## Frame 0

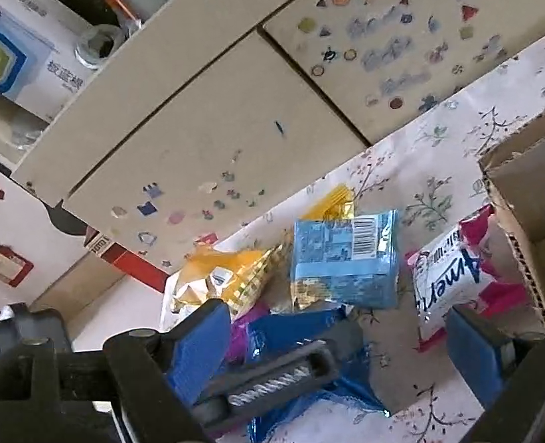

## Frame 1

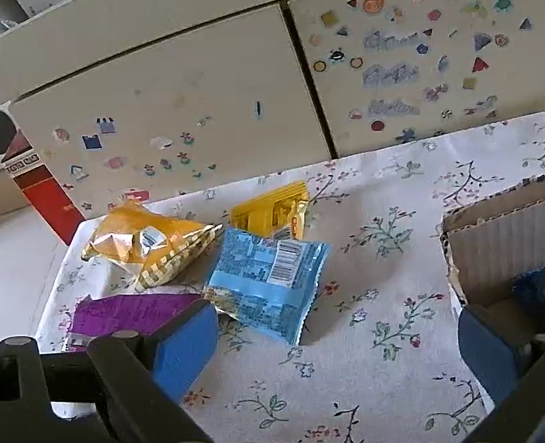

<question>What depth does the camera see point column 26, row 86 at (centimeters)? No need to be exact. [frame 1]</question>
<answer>38</answer>
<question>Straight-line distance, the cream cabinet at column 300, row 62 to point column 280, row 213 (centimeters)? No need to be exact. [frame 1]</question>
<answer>12</answer>
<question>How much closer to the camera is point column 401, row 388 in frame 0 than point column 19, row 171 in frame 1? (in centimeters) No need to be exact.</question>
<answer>39</answer>
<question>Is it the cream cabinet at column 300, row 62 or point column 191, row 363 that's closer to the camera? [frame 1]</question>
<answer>point column 191, row 363</answer>
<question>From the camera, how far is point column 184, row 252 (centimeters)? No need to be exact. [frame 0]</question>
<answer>52</answer>
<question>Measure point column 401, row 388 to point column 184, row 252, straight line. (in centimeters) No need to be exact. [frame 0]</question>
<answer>30</answer>
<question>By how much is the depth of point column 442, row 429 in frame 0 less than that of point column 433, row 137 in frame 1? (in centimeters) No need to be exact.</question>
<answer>15</answer>
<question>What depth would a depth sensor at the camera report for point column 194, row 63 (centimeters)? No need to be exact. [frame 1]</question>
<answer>36</answer>
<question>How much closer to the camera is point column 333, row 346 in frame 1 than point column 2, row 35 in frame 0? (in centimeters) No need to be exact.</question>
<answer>6</answer>
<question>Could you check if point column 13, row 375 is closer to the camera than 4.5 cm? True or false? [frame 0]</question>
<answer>false</answer>
